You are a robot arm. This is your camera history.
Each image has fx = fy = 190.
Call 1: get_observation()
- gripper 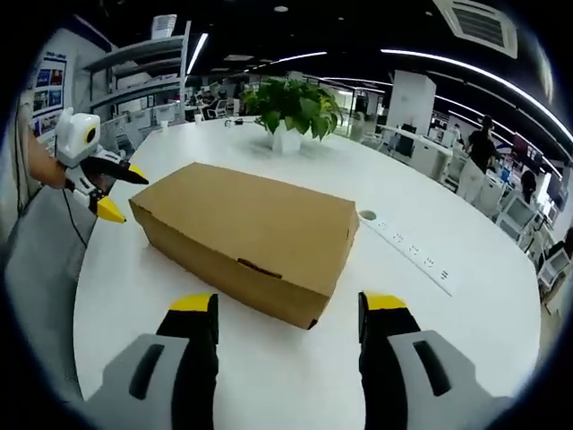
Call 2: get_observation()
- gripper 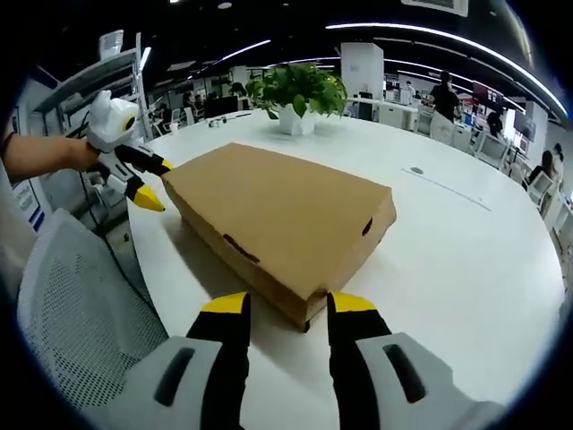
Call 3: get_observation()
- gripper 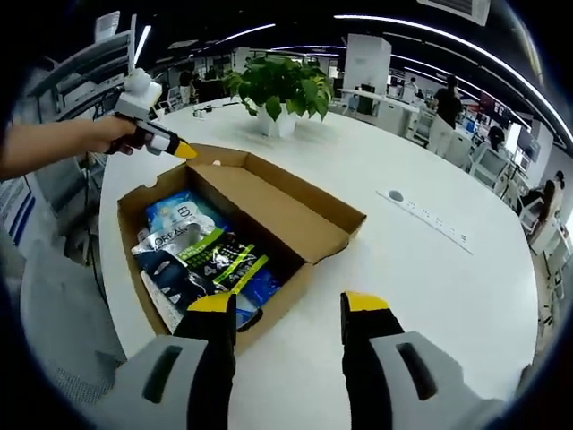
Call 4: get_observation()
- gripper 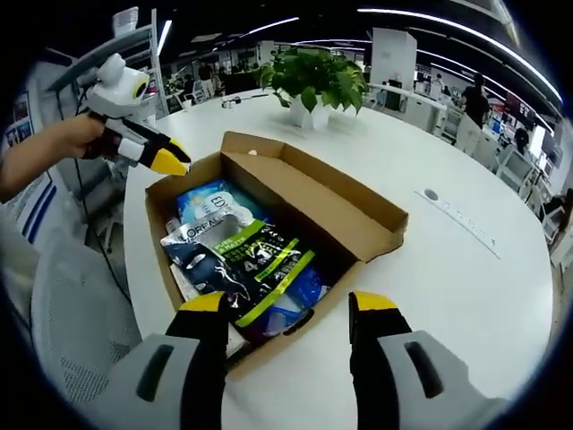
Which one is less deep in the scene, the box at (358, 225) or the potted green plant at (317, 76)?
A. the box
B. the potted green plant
A
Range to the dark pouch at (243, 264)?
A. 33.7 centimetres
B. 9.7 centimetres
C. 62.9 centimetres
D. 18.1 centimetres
D
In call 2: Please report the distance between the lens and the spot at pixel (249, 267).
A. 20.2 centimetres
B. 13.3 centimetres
B
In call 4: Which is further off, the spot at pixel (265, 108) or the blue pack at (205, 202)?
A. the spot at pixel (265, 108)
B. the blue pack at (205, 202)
A
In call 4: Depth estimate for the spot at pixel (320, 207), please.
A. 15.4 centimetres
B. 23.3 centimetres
B
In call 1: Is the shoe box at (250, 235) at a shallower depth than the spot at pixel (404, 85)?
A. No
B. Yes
B
